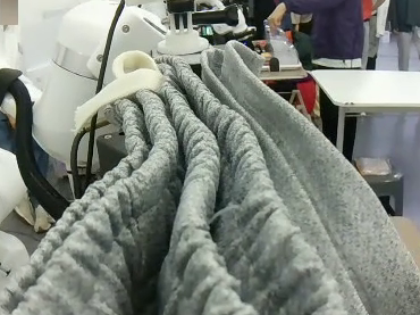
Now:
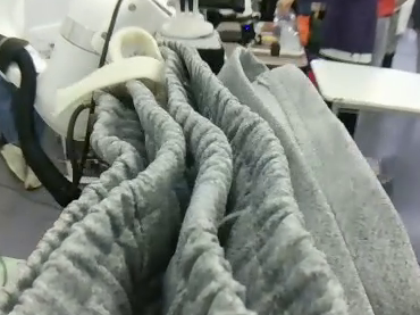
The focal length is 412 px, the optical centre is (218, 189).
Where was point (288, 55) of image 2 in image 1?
[288, 68]
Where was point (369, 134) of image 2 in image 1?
[365, 135]
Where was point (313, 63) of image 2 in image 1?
[313, 73]
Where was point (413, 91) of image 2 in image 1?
[413, 88]
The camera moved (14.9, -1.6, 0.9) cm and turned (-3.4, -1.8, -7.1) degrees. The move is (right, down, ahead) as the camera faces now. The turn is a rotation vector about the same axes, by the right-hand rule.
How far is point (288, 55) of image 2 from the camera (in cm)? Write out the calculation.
In image 1: (288, 68)
Lens distortion: too large to triangulate
Estimated depth ~ 203.5 cm
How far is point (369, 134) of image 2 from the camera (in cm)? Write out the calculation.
In image 1: (365, 135)
Lens distortion: too large to triangulate
Estimated depth ~ 336.8 cm
